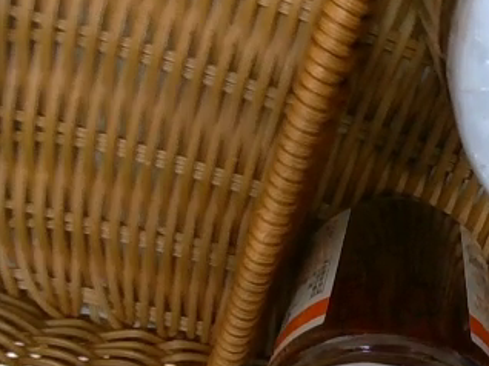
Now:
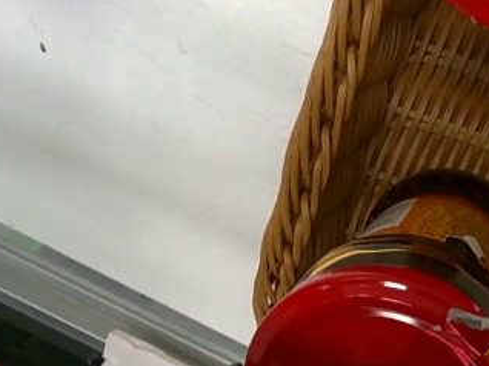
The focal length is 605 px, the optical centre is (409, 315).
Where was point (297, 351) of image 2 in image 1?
out of view
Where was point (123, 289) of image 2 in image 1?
out of view
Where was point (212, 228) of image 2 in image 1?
out of view
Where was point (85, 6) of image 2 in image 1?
out of view
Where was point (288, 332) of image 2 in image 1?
moved
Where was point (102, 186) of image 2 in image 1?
out of view
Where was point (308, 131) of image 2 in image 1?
out of view
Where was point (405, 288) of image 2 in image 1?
out of view
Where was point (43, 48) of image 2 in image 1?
out of view
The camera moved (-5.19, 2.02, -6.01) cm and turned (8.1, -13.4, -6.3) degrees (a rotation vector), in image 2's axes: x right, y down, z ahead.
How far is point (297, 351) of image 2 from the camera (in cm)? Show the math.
Match in image 1: out of view, so can't triangulate
Depth: about 13.4 cm
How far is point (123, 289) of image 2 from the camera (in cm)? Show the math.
Match in image 1: out of view, so can't triangulate
Depth: about 33.2 cm
